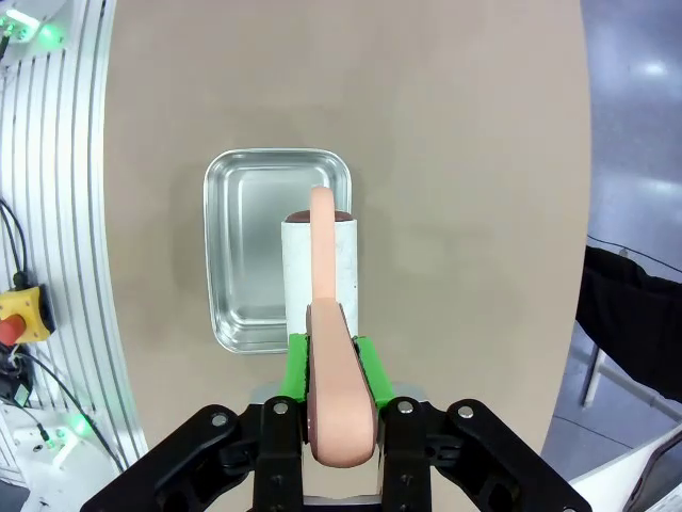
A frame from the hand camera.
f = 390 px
<question>Estimate depth: pixel column 174, row 250. Give it in centimetres. Roughly is fine. Write numbers in words.</question>
<answer>thirty-seven centimetres</answer>
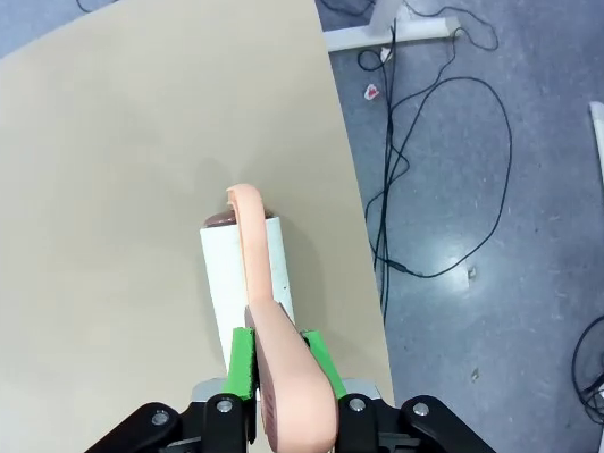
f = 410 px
<question>Estimate depth: pixel column 137, row 175. Give it in centimetres. Roughly is fine. Write numbers in words.</question>
<answer>twenty-six centimetres</answer>
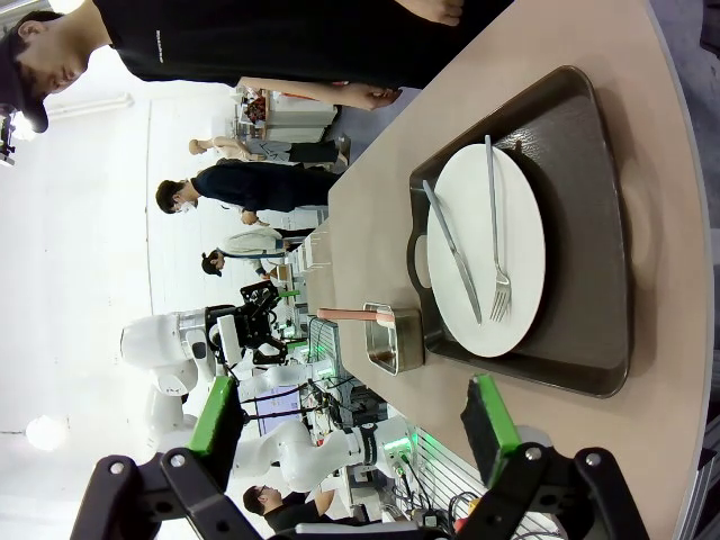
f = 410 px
<question>Estimate depth: pixel column 632, row 460. Give it in centimetres. Roughly is fine. Write numbers in words.</question>
<answer>twenty-eight centimetres</answer>
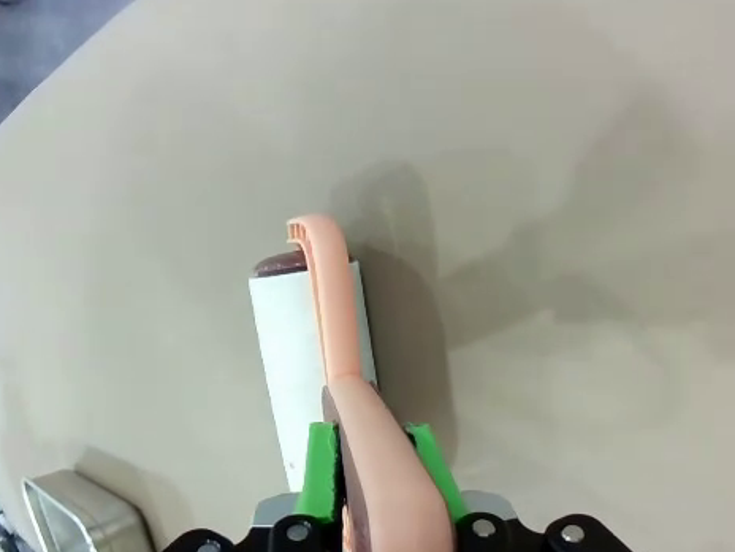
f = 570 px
<question>Estimate depth: pixel column 719, row 202. Give it in centimetres. Roughly is fine. Write numbers in words.</question>
<answer>fifteen centimetres</answer>
